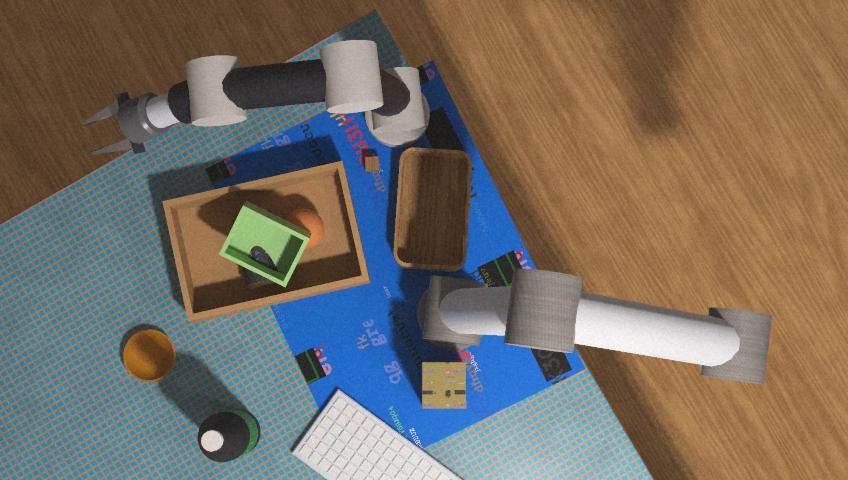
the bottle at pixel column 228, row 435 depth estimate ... 217 cm
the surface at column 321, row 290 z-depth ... 235 cm
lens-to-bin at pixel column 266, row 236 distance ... 236 cm
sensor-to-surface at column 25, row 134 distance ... 336 cm
